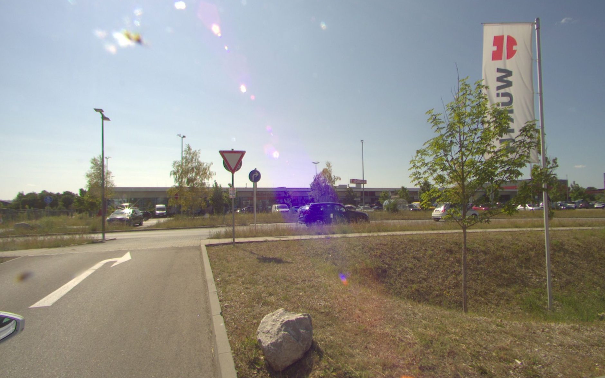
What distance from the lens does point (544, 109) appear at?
898 centimetres

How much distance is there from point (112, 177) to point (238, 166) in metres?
29.4

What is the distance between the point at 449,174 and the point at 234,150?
21.1 ft

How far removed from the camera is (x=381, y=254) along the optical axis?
9.85 m

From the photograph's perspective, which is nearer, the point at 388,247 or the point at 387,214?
the point at 388,247

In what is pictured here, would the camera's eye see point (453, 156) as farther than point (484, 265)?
No

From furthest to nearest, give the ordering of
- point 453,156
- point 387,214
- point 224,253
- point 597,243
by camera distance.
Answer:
point 387,214, point 597,243, point 224,253, point 453,156

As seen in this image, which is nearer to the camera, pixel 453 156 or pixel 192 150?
pixel 453 156

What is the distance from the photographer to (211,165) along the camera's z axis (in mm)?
34540

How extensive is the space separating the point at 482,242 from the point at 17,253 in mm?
14828

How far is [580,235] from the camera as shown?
1254 centimetres

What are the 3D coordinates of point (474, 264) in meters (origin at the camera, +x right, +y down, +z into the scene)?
(5.52, 2.33, 10.07)

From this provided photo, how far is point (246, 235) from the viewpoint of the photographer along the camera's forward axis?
13531mm

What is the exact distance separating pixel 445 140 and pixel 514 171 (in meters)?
1.55

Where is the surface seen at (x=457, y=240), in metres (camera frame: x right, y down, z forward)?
(5.53, 1.79, 11.21)

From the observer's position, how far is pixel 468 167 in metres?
7.36

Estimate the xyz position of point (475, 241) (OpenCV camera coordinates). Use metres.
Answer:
(6.23, 1.81, 11.33)

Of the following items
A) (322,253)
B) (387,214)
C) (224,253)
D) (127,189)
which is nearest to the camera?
(224,253)

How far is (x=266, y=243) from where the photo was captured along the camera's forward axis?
34.7 feet

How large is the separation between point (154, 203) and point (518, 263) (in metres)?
76.0

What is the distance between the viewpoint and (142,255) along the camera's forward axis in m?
8.34

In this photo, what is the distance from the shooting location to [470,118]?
7.08 m

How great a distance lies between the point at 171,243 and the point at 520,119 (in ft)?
39.4
